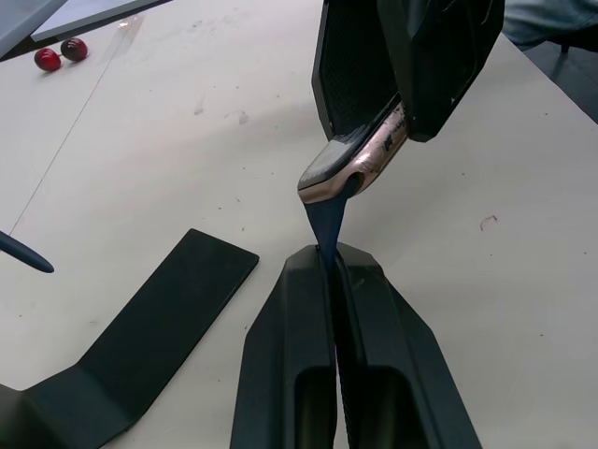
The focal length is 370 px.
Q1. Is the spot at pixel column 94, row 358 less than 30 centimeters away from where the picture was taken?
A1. yes

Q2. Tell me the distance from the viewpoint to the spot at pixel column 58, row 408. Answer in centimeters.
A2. The camera is 15.4 centimeters from the spot at pixel column 58, row 408.

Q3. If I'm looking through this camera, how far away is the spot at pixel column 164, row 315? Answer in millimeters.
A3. Its depth is about 185 millimeters.

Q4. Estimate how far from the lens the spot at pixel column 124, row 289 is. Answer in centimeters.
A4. I'd estimate 21.1 centimeters.

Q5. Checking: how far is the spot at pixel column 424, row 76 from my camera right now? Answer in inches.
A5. The spot at pixel column 424, row 76 sits about 2.9 inches away.

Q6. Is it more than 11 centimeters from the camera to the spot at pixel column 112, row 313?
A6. yes

